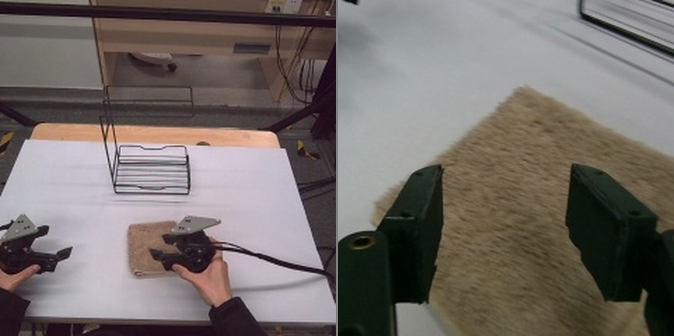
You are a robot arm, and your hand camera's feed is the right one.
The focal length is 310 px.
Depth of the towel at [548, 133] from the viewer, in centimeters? About 17 cm.
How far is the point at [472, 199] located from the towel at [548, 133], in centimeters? About 6 cm.
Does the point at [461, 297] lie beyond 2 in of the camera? Yes.
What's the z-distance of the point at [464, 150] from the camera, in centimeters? About 17 cm.
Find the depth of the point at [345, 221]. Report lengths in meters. About 0.17 m.
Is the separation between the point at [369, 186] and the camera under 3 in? No.
